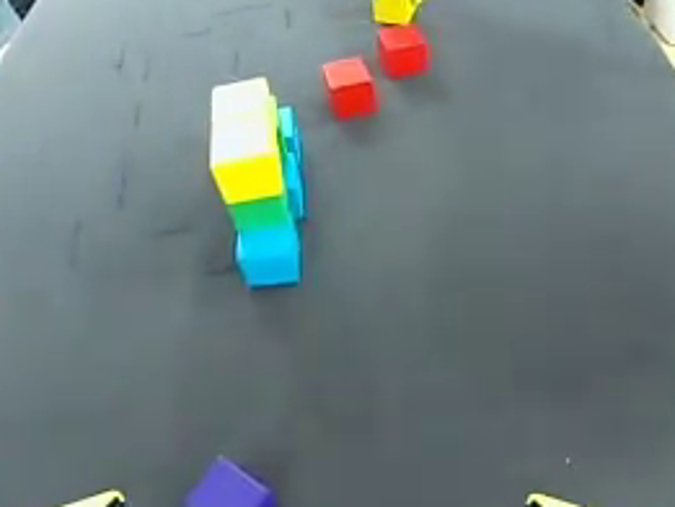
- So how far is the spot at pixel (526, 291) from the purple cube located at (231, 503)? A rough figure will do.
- around 20 cm
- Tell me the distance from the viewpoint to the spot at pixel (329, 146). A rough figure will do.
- around 38 cm
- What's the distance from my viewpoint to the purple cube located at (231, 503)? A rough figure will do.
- around 22 cm
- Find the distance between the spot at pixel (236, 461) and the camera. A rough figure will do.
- around 26 cm
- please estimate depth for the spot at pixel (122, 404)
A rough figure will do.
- around 29 cm
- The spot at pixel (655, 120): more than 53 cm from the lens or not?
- no
